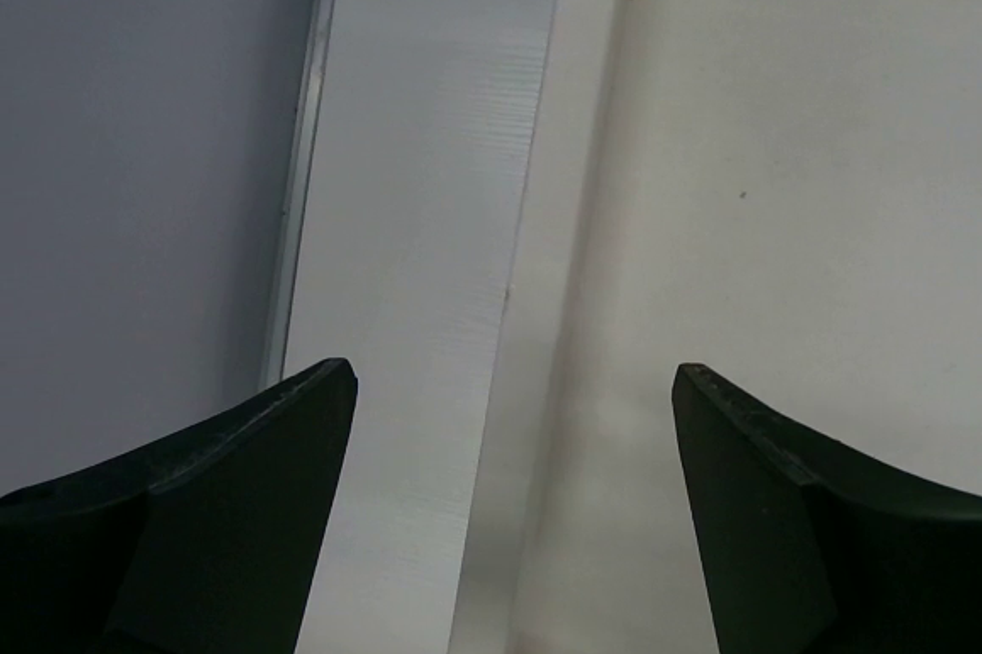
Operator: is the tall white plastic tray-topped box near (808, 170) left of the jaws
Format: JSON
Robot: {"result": false}
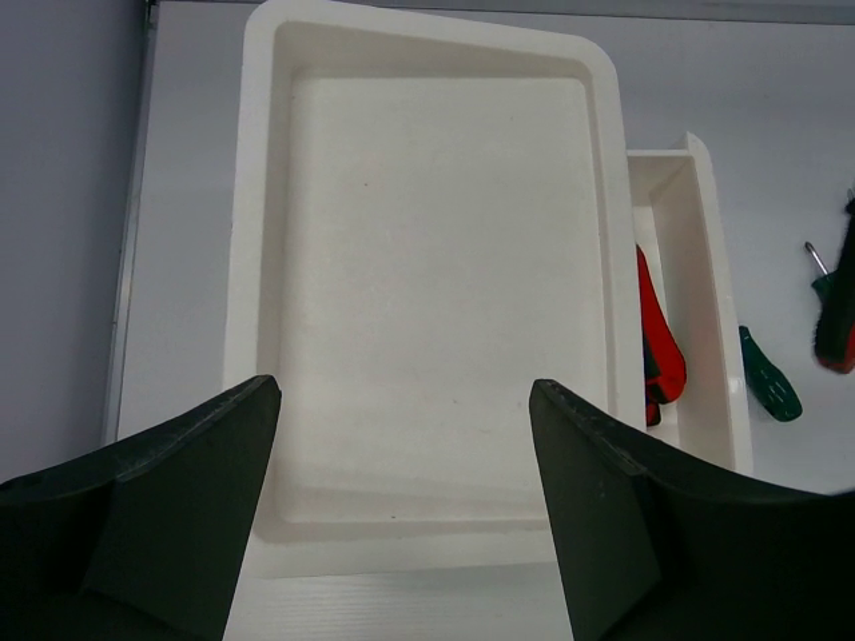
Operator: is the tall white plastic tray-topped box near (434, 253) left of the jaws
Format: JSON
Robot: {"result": false}
